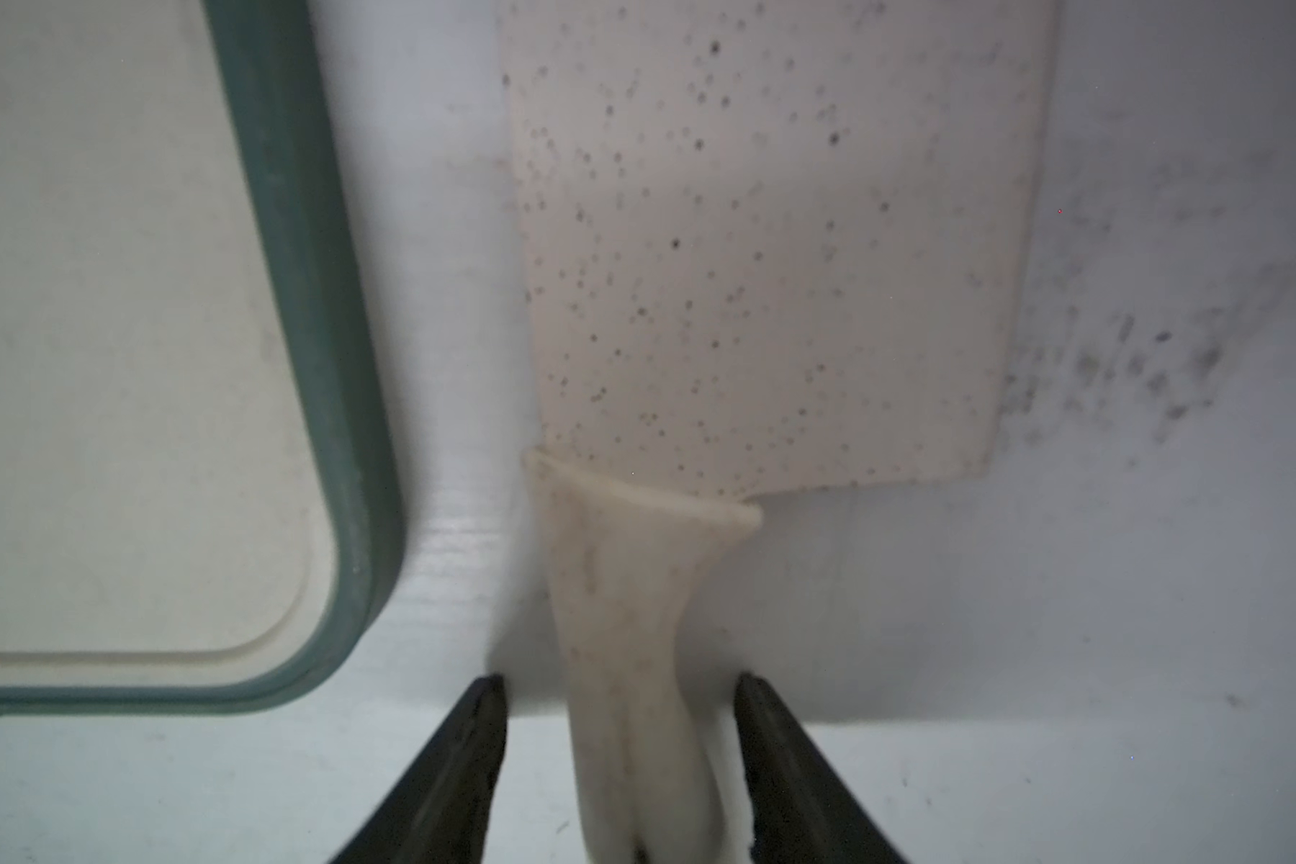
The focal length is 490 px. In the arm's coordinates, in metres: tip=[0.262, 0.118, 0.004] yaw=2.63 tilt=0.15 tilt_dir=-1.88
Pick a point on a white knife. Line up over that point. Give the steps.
White knife: pixel (623, 649)
Going straight down, the gripper lands at: (606, 707)
Error right in the picture ≈ 0.003 m
Error up in the picture ≈ 0.023 m
Picture right, in the arm's axes = (cos(yaw), sin(yaw)) = (cos(2.63), sin(2.63)) = (-0.872, 0.490)
Picture up, in the arm's axes = (-sin(yaw), cos(yaw)) = (-0.490, -0.872)
Move = error right × picture right + error up × picture up = 0.003 × (-0.872, 0.490) + 0.023 × (-0.490, -0.872) = (-0.014, -0.019) m
Goal = tip + move = (0.262, 0.118) + (-0.014, -0.019) = (0.248, 0.099) m
Distance to move = √((-0.014)² + (-0.019)²) = 0.024 m
Already lined up (within 0.02 m)? 0.024 ≥ 0.02, so no
